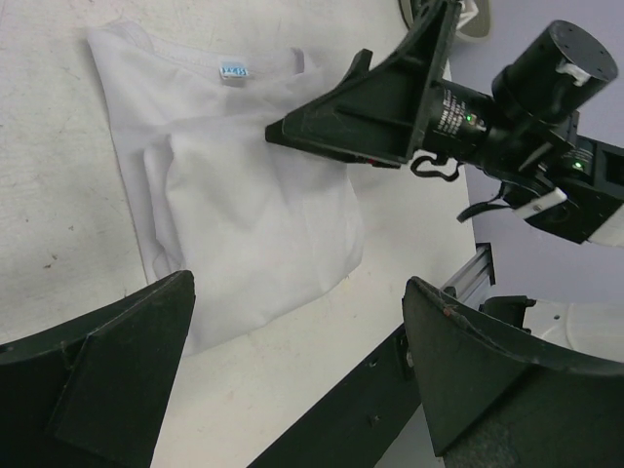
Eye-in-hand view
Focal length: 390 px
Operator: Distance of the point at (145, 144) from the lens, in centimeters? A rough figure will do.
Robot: 27
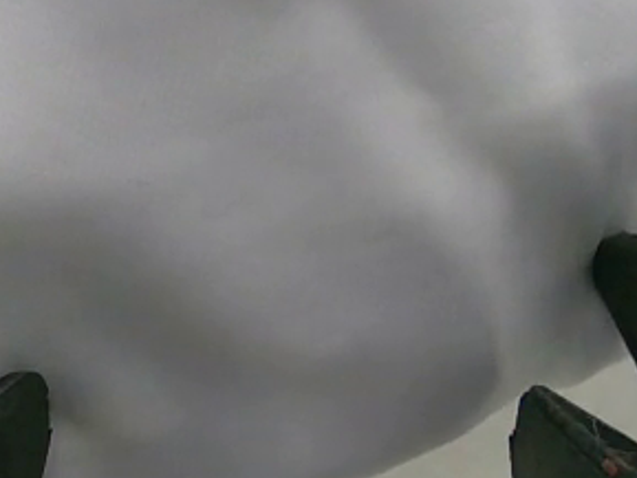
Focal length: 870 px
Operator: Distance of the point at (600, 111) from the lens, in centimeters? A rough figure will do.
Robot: 18
